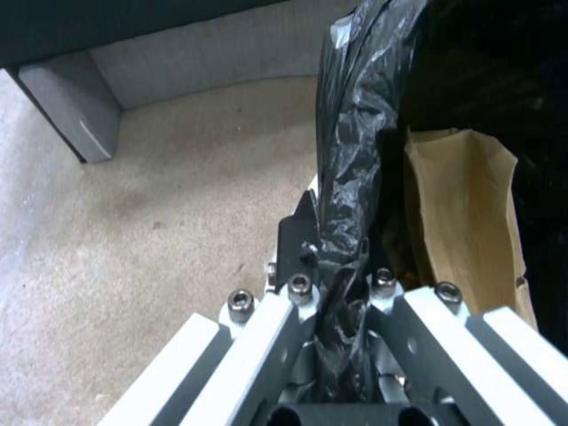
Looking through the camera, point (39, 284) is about 19.6 inches away.
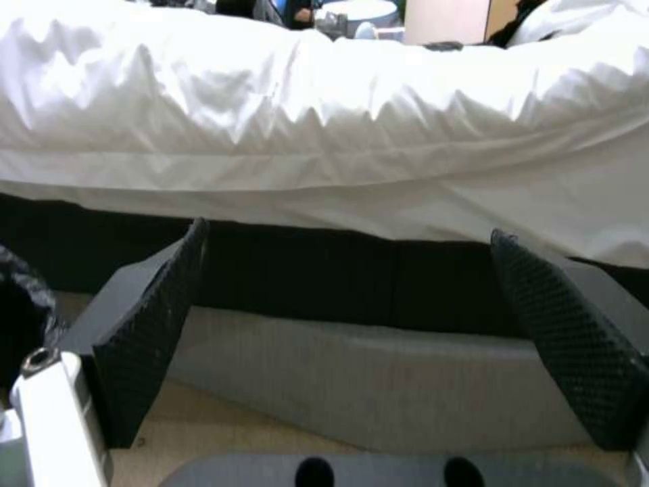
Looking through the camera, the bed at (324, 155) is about 18.1 inches away.
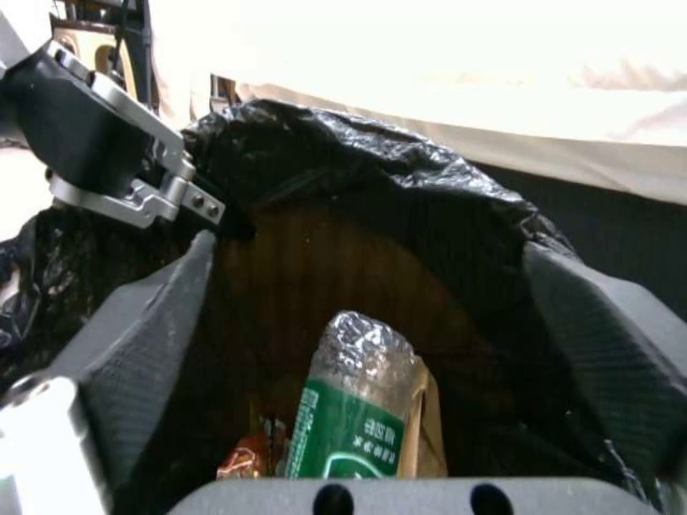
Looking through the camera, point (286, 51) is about 21.1 inches away.
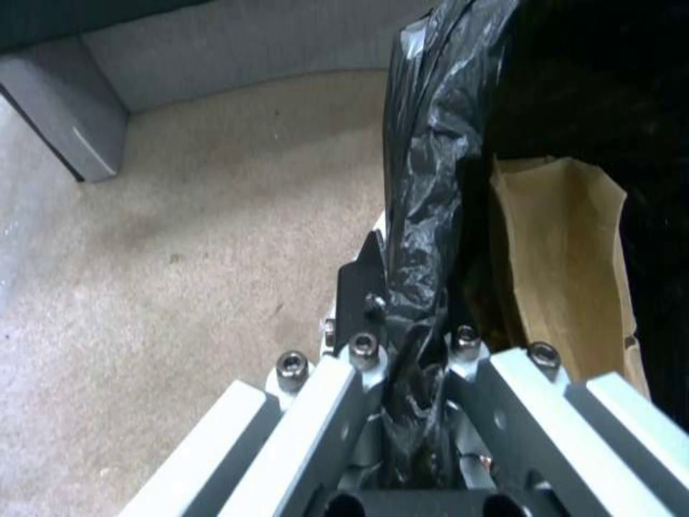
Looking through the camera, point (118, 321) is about 18.7 inches away.
